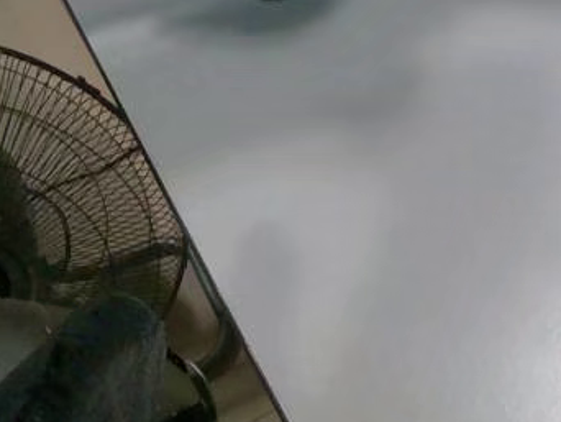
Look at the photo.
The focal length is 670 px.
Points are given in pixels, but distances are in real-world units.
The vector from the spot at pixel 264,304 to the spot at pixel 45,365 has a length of 0.103 m.
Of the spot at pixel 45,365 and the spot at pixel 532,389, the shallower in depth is the spot at pixel 45,365.
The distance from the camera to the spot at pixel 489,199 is 0.181 m.
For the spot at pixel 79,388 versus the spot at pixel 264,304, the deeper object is the spot at pixel 264,304.
